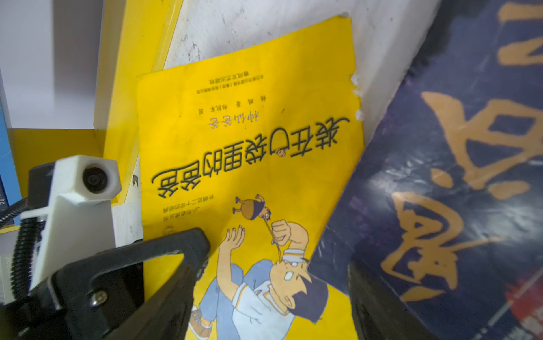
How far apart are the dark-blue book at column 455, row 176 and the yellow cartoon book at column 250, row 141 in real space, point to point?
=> About 0.093 m apart.
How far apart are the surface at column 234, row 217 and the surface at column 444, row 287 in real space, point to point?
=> About 0.100 m apart.
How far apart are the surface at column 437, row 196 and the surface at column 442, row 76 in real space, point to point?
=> About 0.041 m apart.
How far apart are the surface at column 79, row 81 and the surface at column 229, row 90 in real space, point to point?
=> About 0.559 m apart.
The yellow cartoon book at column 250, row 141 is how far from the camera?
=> About 0.115 m from the camera.
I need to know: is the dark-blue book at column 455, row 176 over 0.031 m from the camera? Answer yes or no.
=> Yes.
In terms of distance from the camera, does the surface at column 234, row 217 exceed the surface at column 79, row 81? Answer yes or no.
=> No.
